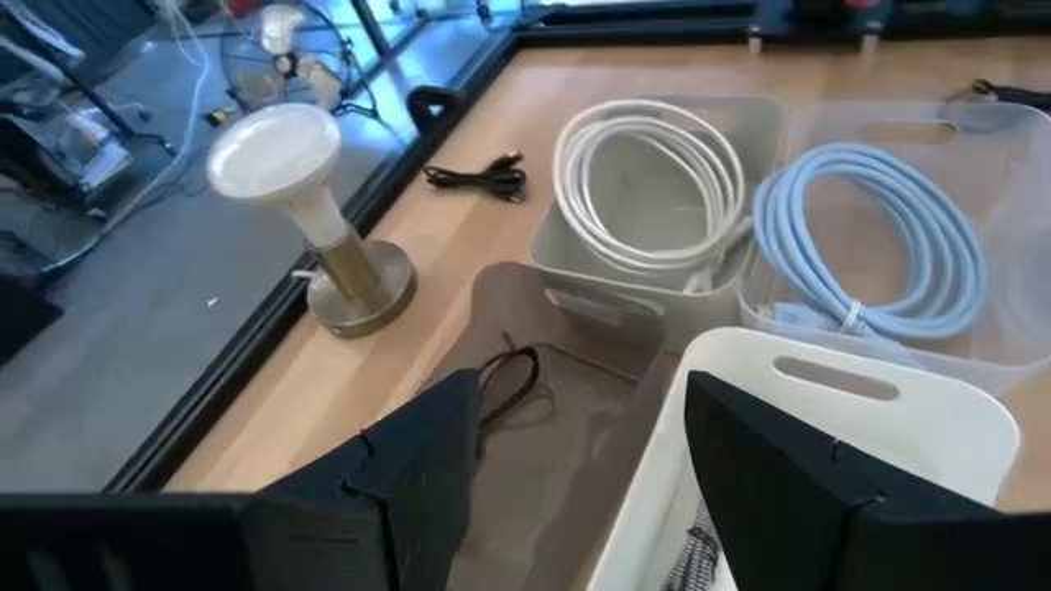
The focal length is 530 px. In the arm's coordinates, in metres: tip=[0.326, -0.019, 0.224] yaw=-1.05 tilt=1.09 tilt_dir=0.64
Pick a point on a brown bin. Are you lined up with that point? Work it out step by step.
Brown bin: pixel (542, 378)
Spot straight below the gripper: below the image
Error right in the image: about -0.054 m
Error up in the image: about 0.159 m
Image right, in the arm's axes = (cos(yaw), sin(yaw)) = (cos(-1.05), sin(-1.05)) = (0.498, -0.867)
Image up, in the arm's axes = (-sin(yaw), cos(yaw)) = (0.867, 0.498)
Move = error right * image right + error up * image up = -0.054 * (0.498, -0.867) + 0.159 * (0.867, 0.498) = (0.111, 0.126) m
Goal = tip + move = (0.326, -0.019) + (0.111, 0.126) = (0.437, 0.107) m
Length of the move = sqrt(0.111^2 + 0.126^2) = 0.168 m
Lined up (within 0.02 m)? 0.168 >= 0.02, so no
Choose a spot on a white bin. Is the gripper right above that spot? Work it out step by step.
White bin: pixel (823, 409)
Spot straight below the gripper: below the image
Error right in the image: about 0.108 m
Error up in the image: about 0.087 m
Image right, in the arm's axes = (cos(yaw), sin(yaw)) = (cos(-1.05), sin(-1.05)) = (0.498, -0.867)
Image up, in the arm's axes = (-sin(yaw), cos(yaw)) = (0.867, 0.498)
Move = error right * image right + error up * image up = 0.108 * (0.498, -0.867) + 0.087 * (0.867, 0.498) = (0.129, -0.050) m
Goal = tip + move = (0.326, -0.019) + (0.129, -0.050) = (0.455, -0.069) m
Length of the move = sqrt(0.129^2 + (-0.050)^2) = 0.138 m
Lined up (within 0.02 m)? 0.138 >= 0.02, so no
